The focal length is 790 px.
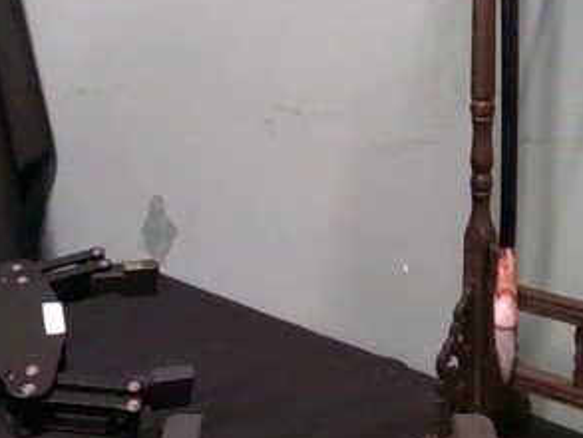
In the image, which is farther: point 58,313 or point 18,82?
point 18,82

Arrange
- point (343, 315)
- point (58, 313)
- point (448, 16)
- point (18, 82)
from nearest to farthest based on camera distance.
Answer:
point (58, 313) → point (448, 16) → point (343, 315) → point (18, 82)

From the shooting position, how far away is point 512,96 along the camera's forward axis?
0.382 metres

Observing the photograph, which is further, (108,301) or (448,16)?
(108,301)

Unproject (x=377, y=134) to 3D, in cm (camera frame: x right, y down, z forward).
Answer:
(6.1, -6.1, 56.0)

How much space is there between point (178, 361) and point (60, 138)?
433 millimetres

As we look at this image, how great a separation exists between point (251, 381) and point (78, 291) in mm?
215

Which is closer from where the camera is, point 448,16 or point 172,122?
point 448,16

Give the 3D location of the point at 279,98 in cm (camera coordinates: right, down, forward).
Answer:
(-1.0, -9.7, 63.0)

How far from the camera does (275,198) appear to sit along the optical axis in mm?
660

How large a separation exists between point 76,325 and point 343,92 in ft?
1.033

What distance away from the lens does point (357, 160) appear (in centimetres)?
57.9

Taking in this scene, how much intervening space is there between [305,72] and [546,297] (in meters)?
0.276

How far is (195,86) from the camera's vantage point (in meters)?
0.710

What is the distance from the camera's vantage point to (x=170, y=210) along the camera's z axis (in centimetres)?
78.6

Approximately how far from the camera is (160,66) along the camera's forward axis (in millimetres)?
745

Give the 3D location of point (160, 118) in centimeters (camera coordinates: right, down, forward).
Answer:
(-12.8, -9.8, 76.4)

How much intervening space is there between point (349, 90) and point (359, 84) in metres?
0.012

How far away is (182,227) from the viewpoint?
0.776 meters

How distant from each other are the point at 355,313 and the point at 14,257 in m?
0.500

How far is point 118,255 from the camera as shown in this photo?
2.910ft

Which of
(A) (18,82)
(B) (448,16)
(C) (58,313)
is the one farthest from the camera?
(A) (18,82)

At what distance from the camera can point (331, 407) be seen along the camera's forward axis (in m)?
0.521
